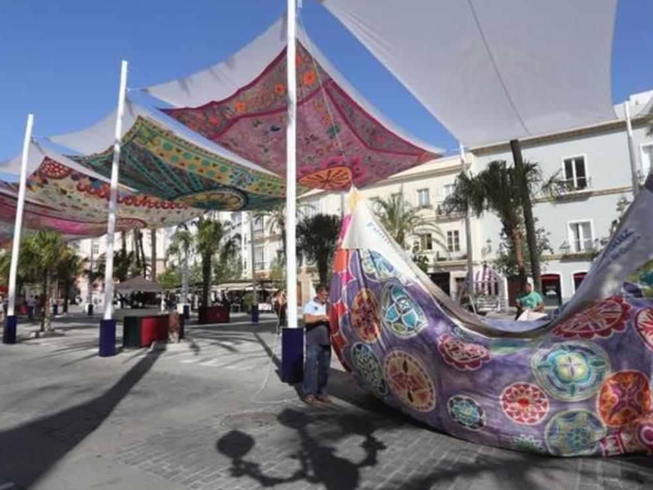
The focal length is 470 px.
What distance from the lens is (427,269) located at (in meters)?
37.1

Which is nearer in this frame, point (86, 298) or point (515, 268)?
point (515, 268)

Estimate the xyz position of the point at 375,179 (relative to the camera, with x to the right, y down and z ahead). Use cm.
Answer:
(165, -217, 1567)

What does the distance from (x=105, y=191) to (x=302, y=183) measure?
333 inches

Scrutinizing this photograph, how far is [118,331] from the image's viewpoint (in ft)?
65.6

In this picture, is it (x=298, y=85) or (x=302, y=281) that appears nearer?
(x=298, y=85)

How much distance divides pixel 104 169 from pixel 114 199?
2982mm

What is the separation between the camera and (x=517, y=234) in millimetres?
16701

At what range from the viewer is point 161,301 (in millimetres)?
36906

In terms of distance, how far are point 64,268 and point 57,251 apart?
4.86 metres

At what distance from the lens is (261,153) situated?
12929 millimetres

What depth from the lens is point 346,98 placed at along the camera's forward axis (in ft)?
35.2

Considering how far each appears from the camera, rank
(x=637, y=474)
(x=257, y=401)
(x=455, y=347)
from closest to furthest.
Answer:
(x=637, y=474) → (x=455, y=347) → (x=257, y=401)

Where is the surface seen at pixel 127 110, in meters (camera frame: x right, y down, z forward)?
(-5.23, -3.54, 12.70)

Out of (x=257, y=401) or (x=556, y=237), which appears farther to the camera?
(x=556, y=237)

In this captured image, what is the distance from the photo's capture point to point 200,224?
2717cm

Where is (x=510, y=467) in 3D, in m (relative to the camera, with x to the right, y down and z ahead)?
(1.67, 2.02, 4.16)

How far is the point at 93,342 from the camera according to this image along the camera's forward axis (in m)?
15.6

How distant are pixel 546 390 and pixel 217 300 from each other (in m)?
40.2

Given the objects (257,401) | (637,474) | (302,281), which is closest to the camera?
(637,474)

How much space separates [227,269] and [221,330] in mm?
40543

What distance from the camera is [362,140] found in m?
12.6

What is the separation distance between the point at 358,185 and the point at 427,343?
35.7 ft
